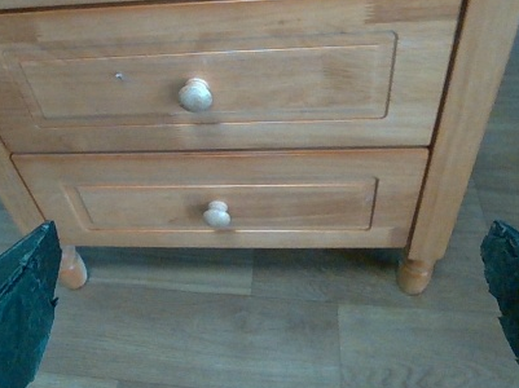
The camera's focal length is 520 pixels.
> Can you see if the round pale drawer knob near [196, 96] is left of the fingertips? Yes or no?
yes
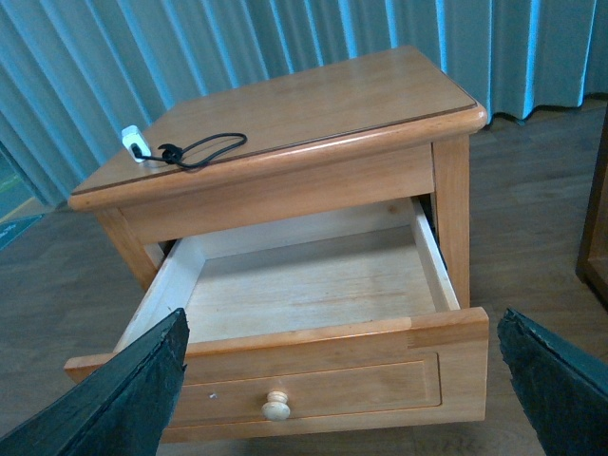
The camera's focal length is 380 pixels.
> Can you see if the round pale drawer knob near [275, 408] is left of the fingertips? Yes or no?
yes
